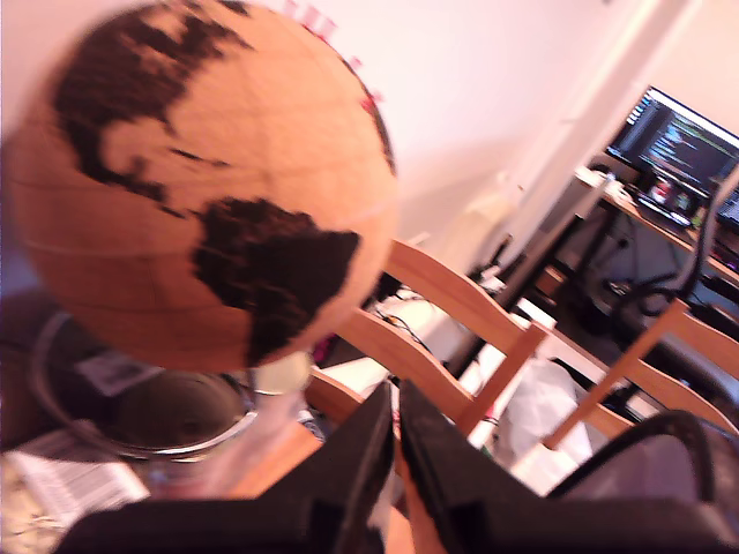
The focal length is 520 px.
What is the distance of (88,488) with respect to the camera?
0.329 meters

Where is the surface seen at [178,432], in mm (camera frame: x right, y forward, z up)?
(-142, 382, -115)

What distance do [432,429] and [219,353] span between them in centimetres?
21.9

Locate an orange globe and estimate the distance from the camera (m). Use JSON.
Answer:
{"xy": [196, 196], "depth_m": 0.252}

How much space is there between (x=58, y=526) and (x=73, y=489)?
23 millimetres

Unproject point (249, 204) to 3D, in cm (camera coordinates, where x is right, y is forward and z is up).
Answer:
(-6.0, 25.6, 3.4)

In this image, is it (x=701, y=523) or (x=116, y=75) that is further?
(x=116, y=75)

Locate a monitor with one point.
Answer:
[676,144]

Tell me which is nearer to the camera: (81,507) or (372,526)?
(372,526)

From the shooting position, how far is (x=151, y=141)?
247 mm

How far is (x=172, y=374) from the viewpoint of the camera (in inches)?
16.63

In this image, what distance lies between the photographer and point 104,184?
250mm

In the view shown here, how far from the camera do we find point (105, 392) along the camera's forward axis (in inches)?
15.13

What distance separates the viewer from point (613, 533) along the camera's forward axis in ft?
0.171

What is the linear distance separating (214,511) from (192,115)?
22.6 cm

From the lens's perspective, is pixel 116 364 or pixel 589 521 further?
pixel 116 364

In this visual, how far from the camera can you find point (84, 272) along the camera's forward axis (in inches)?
10.56

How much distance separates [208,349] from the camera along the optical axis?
292 mm

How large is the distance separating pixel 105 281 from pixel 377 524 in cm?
22.0
